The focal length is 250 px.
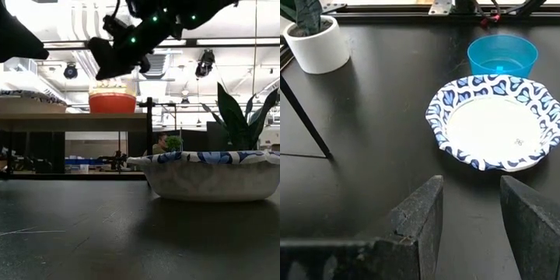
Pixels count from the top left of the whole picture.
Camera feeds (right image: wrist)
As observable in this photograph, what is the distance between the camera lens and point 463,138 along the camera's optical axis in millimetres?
346

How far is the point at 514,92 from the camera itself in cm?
37.2

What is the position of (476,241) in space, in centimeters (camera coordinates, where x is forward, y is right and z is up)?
(25.9, 6.0, -10.7)

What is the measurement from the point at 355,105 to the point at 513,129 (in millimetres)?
260

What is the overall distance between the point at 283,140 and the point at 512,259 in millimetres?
358

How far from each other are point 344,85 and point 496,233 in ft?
1.21

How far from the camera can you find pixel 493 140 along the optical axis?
0.34 meters

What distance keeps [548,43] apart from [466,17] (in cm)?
20.3

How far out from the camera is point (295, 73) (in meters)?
0.53

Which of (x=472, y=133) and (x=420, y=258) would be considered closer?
(x=420, y=258)

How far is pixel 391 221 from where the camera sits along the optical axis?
67 millimetres

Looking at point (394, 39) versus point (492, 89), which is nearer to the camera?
point (492, 89)

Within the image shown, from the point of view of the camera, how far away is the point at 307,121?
0.32 m

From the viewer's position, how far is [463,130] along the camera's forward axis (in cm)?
35.5

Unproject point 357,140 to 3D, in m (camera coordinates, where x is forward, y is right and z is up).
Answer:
(0.382, -0.090, -0.001)

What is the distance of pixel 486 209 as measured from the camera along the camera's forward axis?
0.28m

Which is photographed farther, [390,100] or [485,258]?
[390,100]
